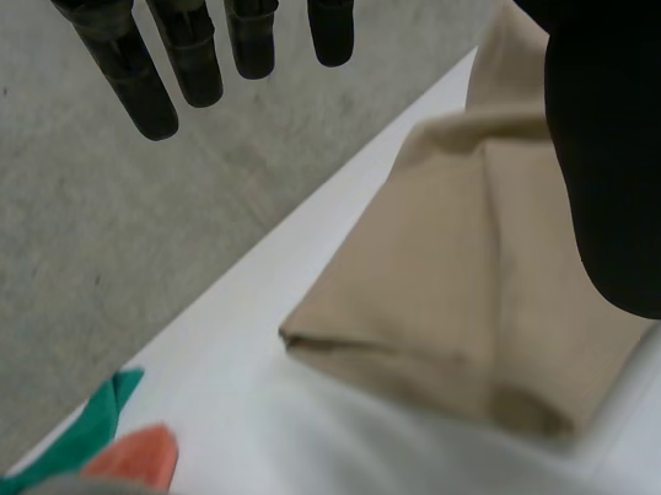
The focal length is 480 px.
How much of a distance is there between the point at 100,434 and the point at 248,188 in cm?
34.2

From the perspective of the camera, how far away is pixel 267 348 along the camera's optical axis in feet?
1.345

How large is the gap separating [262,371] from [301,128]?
0.404 m

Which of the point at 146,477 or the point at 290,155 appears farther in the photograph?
the point at 290,155

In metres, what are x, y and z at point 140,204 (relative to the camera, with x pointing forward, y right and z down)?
(0.600, -0.233, -0.053)

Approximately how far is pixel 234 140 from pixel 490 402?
0.515 m

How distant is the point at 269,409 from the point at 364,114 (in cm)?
51.5

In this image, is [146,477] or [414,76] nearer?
[146,477]

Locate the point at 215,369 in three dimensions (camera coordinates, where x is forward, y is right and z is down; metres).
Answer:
(0.443, -0.104, 0.111)

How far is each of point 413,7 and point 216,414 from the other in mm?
670

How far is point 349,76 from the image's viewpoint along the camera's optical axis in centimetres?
71.5

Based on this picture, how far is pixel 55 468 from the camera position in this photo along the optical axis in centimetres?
46.0

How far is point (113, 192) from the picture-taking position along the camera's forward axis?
0.584 m

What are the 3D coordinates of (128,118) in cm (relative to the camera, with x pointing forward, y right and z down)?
(57.8, -24.0, -15.3)

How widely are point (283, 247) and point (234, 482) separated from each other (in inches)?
12.99

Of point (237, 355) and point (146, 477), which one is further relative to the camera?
point (237, 355)

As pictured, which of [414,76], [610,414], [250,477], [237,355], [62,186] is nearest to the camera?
[610,414]

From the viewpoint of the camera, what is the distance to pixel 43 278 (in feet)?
1.844

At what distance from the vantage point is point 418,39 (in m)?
0.766

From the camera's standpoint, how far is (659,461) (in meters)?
0.169

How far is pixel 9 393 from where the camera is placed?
1.851 ft

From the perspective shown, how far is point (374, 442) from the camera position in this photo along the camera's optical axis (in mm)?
257

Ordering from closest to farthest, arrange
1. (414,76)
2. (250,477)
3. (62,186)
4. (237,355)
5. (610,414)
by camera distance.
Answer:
1. (610,414)
2. (250,477)
3. (237,355)
4. (62,186)
5. (414,76)
